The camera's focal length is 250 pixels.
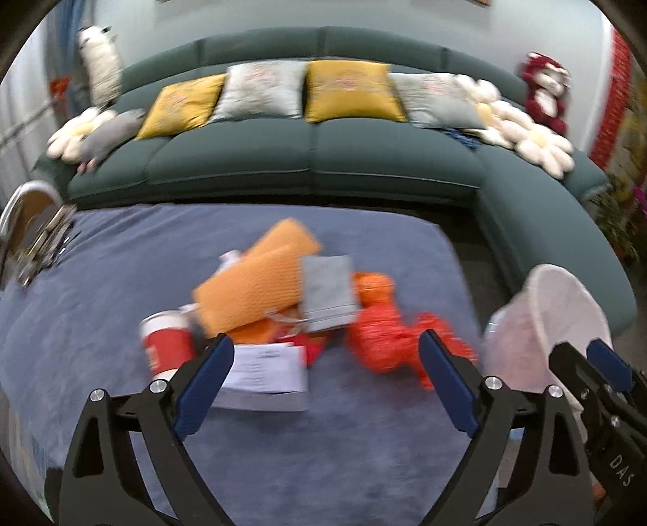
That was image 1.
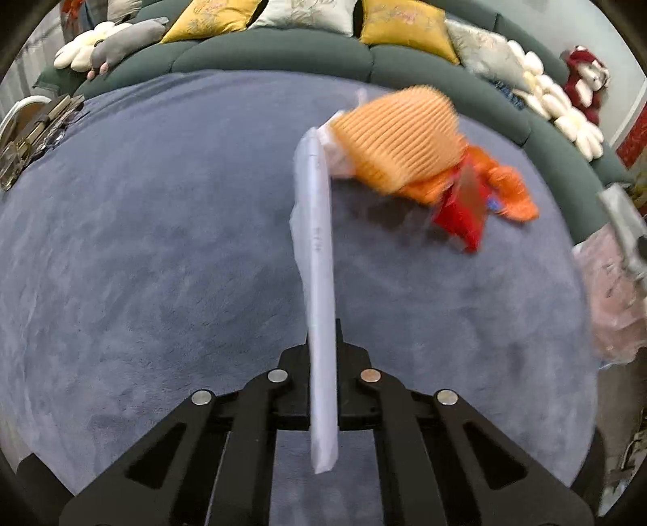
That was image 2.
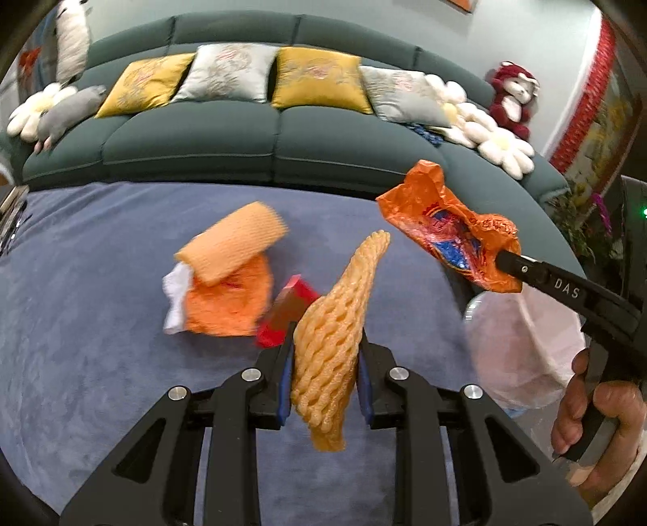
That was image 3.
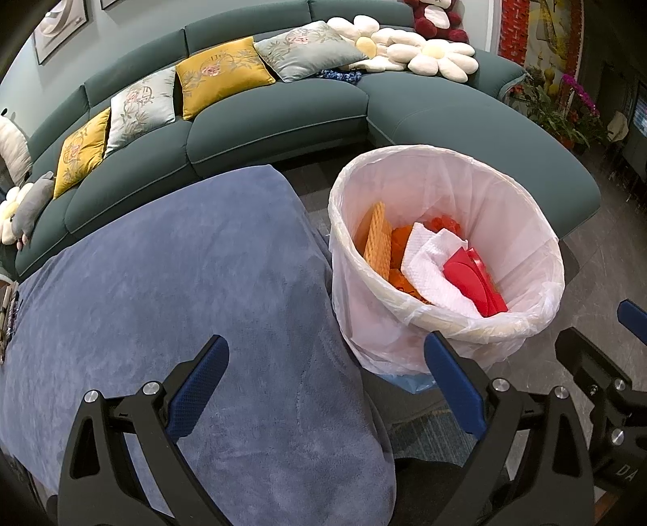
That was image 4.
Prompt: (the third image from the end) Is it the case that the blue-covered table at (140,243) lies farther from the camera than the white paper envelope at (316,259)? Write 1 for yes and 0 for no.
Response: 1

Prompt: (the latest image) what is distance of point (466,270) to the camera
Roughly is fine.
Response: 0.25 m

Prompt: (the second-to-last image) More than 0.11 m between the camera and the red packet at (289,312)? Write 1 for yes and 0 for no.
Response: 1

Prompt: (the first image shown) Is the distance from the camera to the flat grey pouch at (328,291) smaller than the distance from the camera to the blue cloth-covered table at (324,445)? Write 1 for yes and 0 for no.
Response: 0

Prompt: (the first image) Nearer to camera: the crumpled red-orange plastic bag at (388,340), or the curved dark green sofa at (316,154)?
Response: the crumpled red-orange plastic bag

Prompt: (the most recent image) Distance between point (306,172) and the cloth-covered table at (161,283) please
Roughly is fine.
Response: 0.96 m

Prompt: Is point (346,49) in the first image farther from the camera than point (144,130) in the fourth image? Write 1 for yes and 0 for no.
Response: 1

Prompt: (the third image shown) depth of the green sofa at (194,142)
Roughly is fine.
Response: 0.70 m

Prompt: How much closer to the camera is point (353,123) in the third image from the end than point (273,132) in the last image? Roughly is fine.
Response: 0.63 m

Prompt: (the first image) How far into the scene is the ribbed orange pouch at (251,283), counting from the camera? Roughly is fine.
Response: 0.27 m

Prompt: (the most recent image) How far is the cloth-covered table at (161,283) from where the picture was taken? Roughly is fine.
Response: 0.29 m

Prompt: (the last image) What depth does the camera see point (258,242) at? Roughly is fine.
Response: 0.32 m

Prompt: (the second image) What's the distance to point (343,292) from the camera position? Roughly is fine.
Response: 0.16 m

